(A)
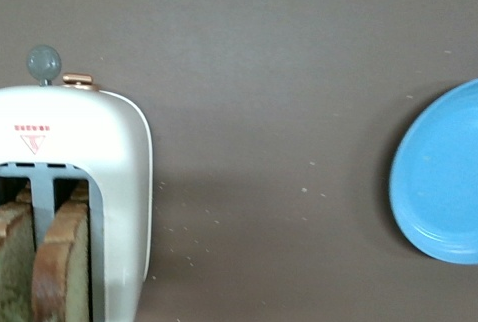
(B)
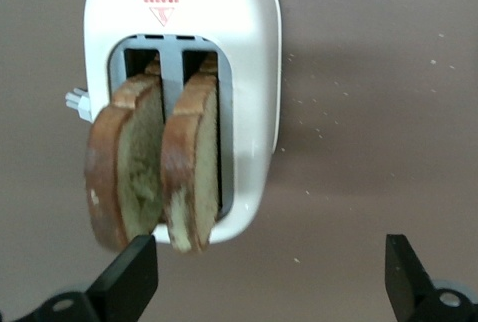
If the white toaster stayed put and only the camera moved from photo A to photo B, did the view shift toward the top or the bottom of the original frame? the bottom
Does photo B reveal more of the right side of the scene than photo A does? no
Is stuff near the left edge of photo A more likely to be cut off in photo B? no
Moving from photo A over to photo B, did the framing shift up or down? down
